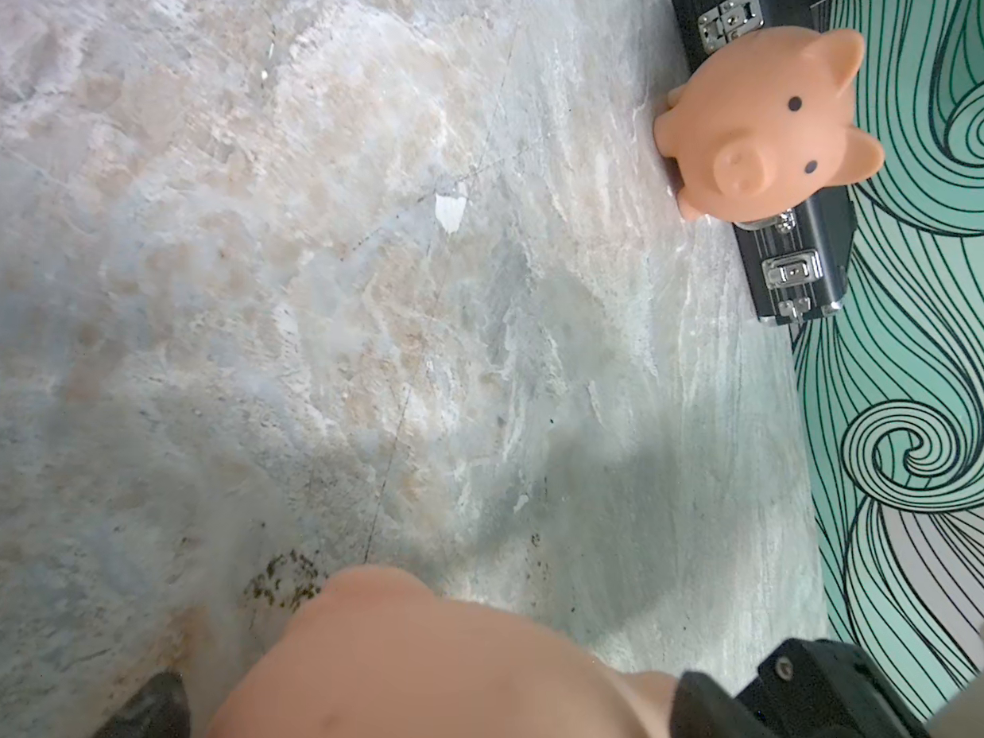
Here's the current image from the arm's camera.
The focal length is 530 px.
Does the peach-pink piggy bank at 759,135 appear on the right-hand side relative to the gripper?
Answer:
yes
I need the approach-axis distance from the fingertips to the peach-pink piggy bank at 759,135. [cm] Roughly is fine.
Answer:
29 cm
Gripper vs the peach-pink piggy bank at 759,135 in the camera picture: move up or move down to point straight at it?
Answer:
up
